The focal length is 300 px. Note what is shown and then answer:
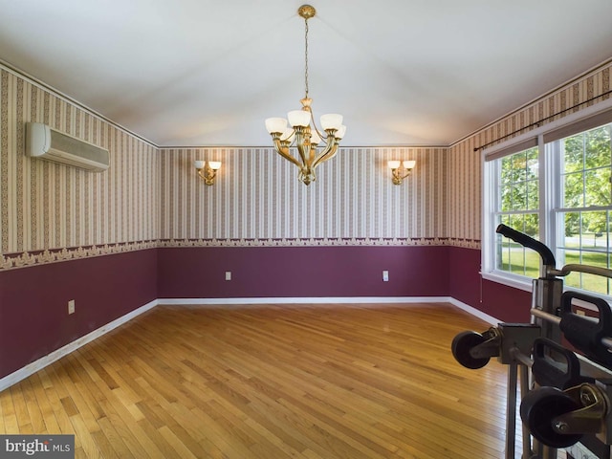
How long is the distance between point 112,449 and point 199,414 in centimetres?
47

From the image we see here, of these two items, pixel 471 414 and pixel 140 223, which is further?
pixel 140 223

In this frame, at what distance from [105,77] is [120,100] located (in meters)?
0.46

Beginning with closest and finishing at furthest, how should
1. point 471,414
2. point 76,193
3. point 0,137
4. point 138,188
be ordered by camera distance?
point 471,414
point 0,137
point 76,193
point 138,188

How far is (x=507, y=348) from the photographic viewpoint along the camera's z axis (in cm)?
126

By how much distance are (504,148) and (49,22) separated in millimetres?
4188

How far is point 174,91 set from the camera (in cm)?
309

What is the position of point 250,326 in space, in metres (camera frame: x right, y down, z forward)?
(-0.67, 1.16, 3.55)

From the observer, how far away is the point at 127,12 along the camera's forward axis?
202 centimetres

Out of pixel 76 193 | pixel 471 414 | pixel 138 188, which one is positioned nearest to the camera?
pixel 471 414

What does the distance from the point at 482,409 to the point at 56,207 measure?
384 centimetres

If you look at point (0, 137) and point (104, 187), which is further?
point (104, 187)

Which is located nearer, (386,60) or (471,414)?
(471,414)

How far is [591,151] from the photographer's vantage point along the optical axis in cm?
242

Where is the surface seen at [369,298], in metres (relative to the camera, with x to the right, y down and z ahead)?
(0.99, 1.08, 4.62)

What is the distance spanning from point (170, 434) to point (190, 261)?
3134mm

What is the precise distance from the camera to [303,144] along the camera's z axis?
239 cm

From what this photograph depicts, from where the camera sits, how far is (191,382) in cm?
227

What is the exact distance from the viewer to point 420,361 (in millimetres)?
2613

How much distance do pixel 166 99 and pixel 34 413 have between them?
2924 mm

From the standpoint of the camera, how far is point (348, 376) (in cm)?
236

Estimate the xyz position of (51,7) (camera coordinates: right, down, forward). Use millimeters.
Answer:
(-1621, -1414, 1886)

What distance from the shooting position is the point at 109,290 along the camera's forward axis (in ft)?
11.4
